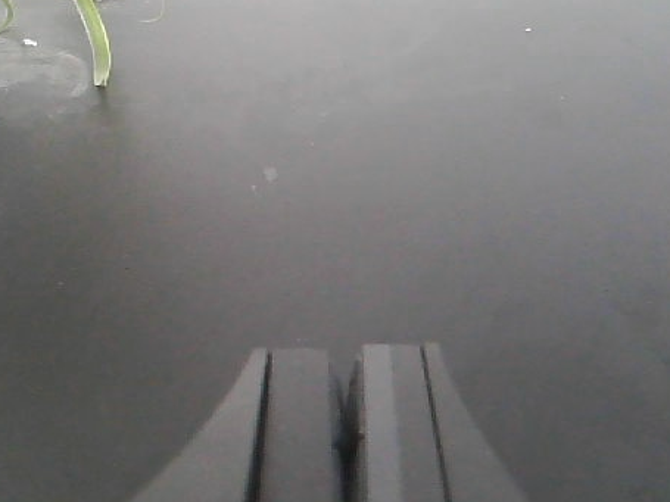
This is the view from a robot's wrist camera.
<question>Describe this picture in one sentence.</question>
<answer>A gripper's two grey fingers point over a mostly bare, dark grey surface with a few pale specks and the tip of a green leaf at the top left.</answer>
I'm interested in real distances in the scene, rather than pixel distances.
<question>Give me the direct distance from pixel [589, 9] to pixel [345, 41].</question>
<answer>roughly 20.7 centimetres</answer>
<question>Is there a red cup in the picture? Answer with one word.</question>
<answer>No</answer>
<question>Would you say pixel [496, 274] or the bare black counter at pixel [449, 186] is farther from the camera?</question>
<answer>the bare black counter at pixel [449, 186]</answer>
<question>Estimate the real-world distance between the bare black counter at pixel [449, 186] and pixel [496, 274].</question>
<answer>roughly 7.6 centimetres</answer>
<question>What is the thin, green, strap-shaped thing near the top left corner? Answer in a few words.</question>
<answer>A plant leaf</answer>
